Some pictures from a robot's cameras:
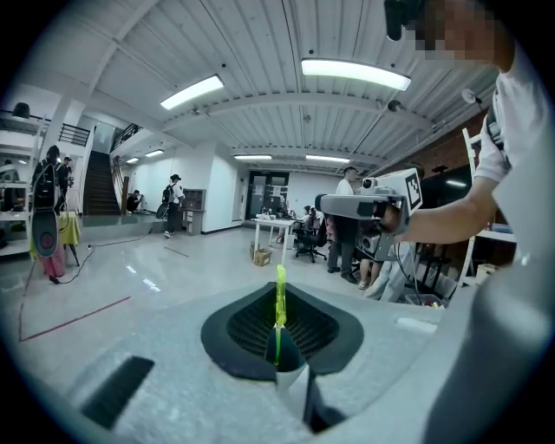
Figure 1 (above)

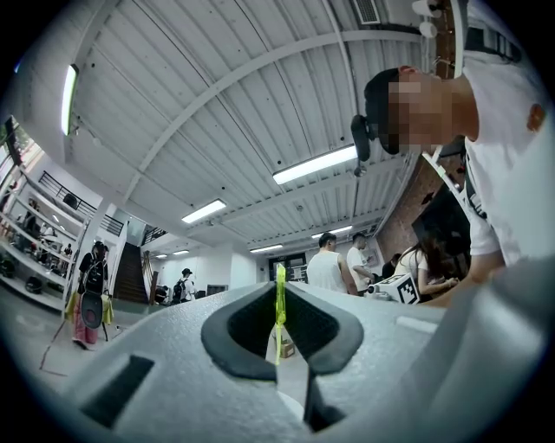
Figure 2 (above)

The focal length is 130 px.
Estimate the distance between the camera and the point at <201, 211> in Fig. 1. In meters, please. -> about 3.48 metres
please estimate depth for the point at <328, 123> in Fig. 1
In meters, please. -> about 2.38 metres
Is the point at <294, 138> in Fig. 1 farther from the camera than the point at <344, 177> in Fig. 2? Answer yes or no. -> yes
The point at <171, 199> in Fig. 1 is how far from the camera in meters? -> about 2.73 metres
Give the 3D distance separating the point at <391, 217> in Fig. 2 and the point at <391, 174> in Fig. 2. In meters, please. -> about 1.69 metres
